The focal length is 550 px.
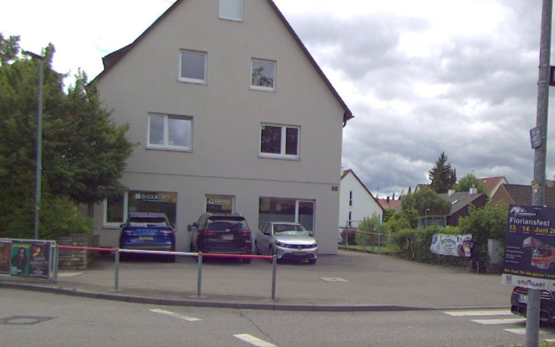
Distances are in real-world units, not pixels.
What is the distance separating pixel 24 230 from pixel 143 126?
765 centimetres

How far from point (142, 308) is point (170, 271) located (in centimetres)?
498

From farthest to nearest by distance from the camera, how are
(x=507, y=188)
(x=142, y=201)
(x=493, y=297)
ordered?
(x=507, y=188) → (x=142, y=201) → (x=493, y=297)

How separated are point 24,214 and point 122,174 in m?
6.28

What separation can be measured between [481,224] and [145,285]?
12356 millimetres

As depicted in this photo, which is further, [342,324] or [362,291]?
[362,291]

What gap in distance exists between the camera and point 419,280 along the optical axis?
49.3 feet

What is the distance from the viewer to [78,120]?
753 inches

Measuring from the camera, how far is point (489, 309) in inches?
420

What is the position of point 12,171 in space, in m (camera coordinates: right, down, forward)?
(-7.96, 0.00, 17.35)

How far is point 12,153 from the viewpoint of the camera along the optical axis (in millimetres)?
17160

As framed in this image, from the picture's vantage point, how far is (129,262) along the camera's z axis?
671 inches

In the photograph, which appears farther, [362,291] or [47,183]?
[47,183]

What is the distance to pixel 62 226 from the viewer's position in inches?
663

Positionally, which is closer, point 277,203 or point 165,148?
point 165,148

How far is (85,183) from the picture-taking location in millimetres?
20157

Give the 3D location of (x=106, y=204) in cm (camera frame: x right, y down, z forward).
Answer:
(-700, 127, 2322)

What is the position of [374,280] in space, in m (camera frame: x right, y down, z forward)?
(2.64, 2.81, 14.76)

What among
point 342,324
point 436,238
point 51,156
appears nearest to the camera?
point 342,324

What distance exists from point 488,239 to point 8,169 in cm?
1583

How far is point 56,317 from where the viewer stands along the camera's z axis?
29.4ft

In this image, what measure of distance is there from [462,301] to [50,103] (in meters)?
14.9

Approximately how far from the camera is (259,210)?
963 inches
